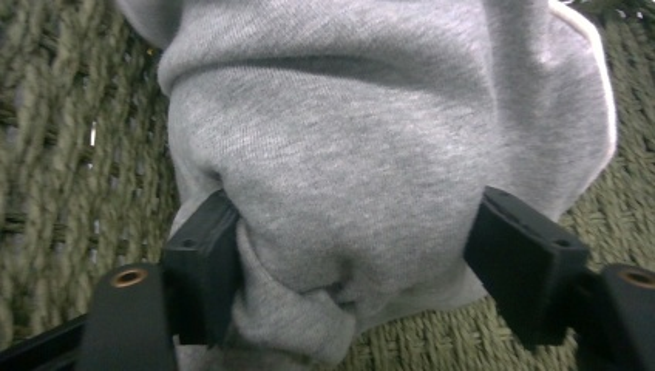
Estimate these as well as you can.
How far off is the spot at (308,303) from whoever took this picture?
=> The spot at (308,303) is at a depth of 8.1 cm.
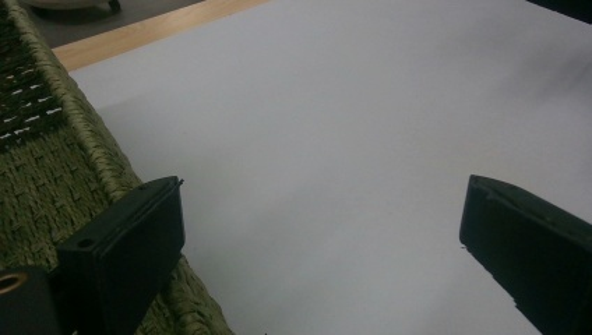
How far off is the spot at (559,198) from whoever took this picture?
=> The spot at (559,198) is at a depth of 25.3 cm.
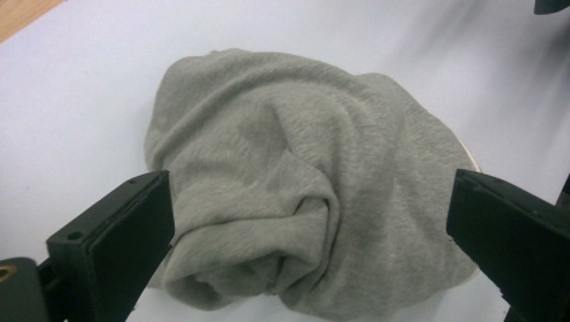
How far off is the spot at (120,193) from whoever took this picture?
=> The spot at (120,193) is at a depth of 7.5 cm.
